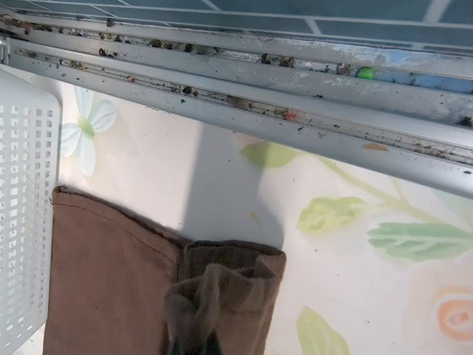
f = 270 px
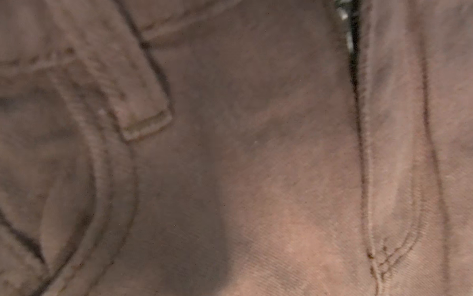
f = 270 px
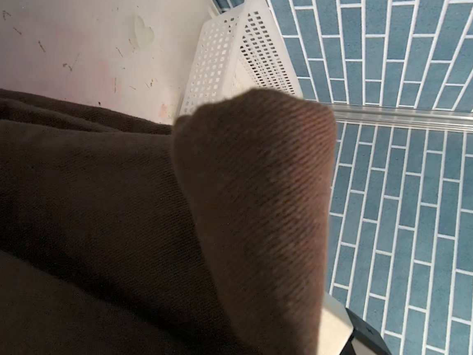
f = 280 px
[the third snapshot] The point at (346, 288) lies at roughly 0.601 metres from the camera.
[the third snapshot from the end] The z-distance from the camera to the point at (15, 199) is 0.244 metres.
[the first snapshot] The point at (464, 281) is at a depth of 0.172 metres.
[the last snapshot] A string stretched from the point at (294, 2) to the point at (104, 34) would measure 0.313 metres.
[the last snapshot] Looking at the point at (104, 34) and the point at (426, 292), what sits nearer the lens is the point at (104, 34).
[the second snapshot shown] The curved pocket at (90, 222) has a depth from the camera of 0.074 metres.
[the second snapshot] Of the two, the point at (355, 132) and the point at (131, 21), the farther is the point at (355, 132).
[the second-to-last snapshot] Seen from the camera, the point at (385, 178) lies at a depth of 0.123 metres.
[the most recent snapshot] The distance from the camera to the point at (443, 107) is 0.589 metres.
